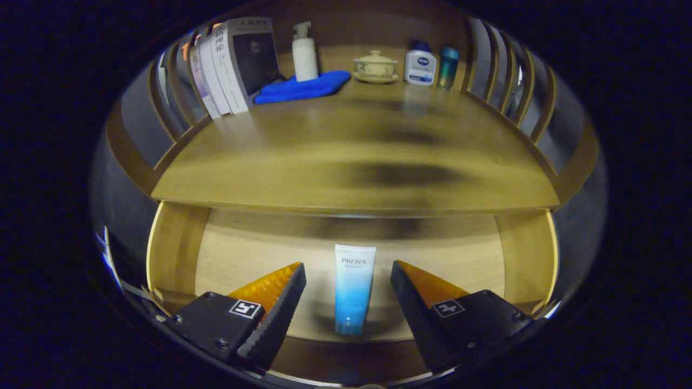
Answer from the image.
- Which is nearer to the camera, would you say: the spot at pixel (x=381, y=202) or the spot at pixel (x=415, y=78)?
= spot at pixel (x=381, y=202)
- Depth check: is the counter near (x=346, y=161) in front of the folded blue cloth near (x=303, y=86) from the camera's point of view? Reply YES or NO.
= YES
- The spot at pixel (x=458, y=118) or the spot at pixel (x=436, y=82), farther from camera?
= spot at pixel (x=436, y=82)
- quick q: the spot at pixel (x=213, y=213) farther from cam than the spot at pixel (x=477, y=209)? Reply YES or NO.
= YES
